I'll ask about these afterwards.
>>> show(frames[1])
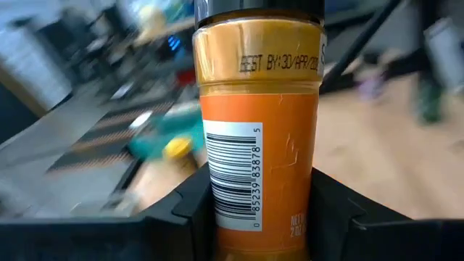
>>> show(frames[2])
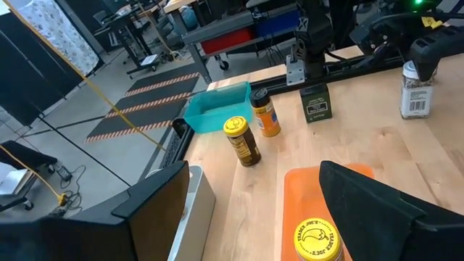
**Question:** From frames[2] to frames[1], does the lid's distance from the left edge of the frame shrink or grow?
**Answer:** shrink

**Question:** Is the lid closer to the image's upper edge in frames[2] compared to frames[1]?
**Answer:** yes

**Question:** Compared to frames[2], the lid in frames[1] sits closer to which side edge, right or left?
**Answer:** left

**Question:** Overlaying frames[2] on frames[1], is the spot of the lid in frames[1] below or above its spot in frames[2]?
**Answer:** below

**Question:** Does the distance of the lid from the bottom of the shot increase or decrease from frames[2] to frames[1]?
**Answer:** decrease

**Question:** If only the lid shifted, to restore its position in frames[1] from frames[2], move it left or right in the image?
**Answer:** left

